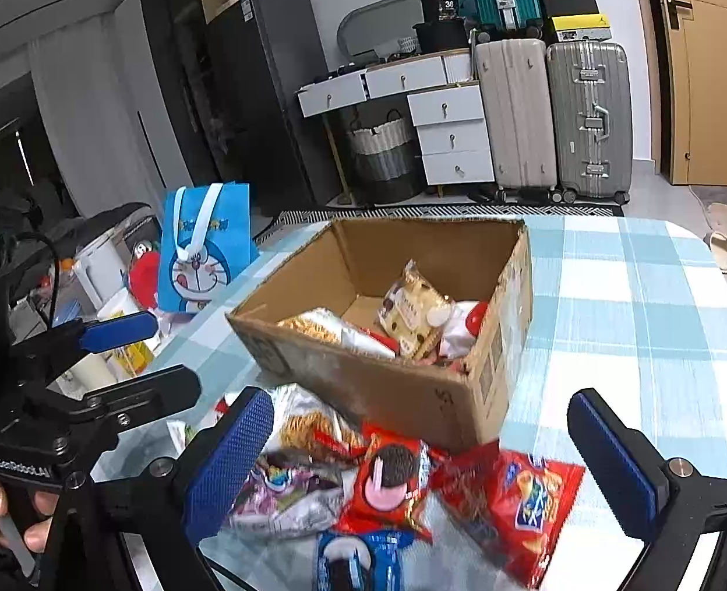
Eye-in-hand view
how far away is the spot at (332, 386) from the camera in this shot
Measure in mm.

approximately 234 millimetres

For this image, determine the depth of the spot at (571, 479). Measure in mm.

approximately 176 millimetres

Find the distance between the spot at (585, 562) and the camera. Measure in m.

approximately 0.133 metres

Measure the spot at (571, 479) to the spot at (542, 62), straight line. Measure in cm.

approximately 165.0 centimetres

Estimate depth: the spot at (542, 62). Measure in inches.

approximately 46.4 inches

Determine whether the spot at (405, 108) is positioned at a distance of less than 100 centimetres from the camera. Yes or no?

no

